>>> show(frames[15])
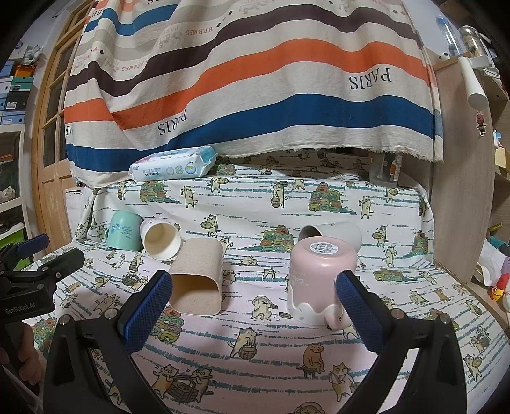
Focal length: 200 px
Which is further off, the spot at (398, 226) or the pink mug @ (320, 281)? The spot at (398, 226).
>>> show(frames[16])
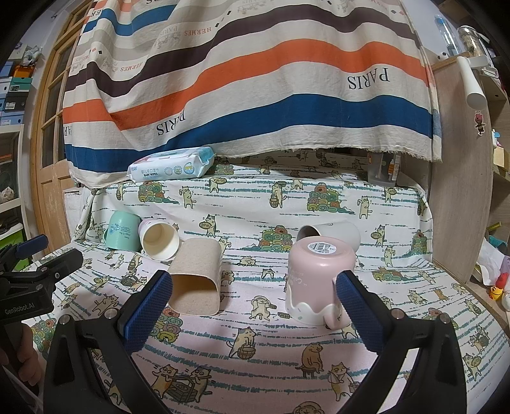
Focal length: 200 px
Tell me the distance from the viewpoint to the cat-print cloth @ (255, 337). 19.1cm.
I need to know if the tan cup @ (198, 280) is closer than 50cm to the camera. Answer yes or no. Yes.
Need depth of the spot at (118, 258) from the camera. 33.6cm.
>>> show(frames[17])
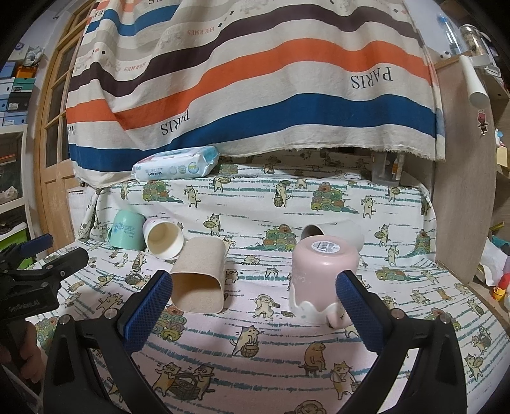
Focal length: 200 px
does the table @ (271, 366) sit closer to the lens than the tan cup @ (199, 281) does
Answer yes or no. Yes.
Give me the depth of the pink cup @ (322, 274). 19.2cm.
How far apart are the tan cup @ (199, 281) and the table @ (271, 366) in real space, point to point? 15.5cm.
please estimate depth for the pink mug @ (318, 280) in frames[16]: 19.2cm.
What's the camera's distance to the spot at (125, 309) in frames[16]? 6.6cm.
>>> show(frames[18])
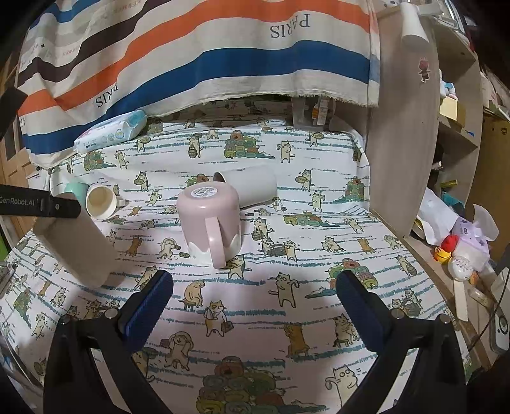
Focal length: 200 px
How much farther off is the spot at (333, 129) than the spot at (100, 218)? 7.2cm.
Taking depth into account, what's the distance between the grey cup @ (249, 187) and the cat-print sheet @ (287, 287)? 19.8cm.
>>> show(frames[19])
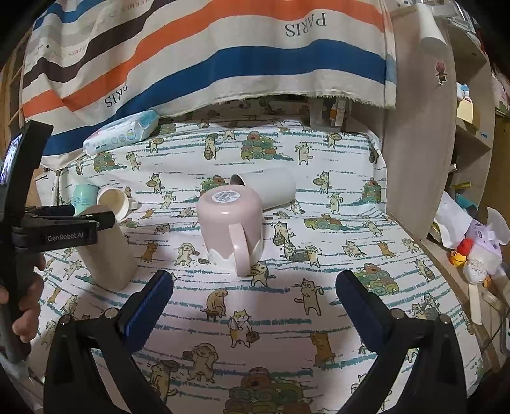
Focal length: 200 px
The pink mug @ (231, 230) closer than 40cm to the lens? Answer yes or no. Yes.
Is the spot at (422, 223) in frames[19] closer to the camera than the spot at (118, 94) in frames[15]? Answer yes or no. Yes.
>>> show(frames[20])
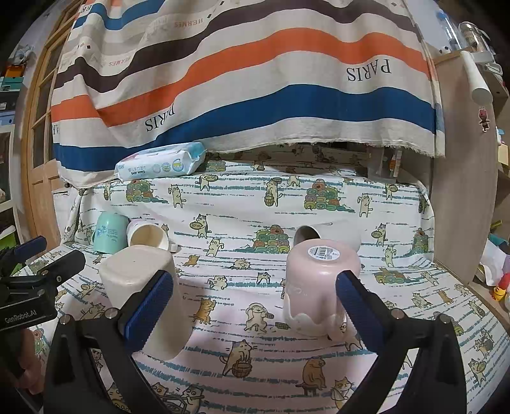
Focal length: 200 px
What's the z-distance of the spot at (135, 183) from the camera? 37.7cm.
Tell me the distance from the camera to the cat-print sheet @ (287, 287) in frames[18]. 22.7cm.
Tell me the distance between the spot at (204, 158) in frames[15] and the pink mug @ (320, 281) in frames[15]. 34.3cm.
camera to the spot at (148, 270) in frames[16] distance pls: 30.0cm.
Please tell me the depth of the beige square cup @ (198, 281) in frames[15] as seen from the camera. 25.7cm.
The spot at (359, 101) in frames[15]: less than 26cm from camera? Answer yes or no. No.
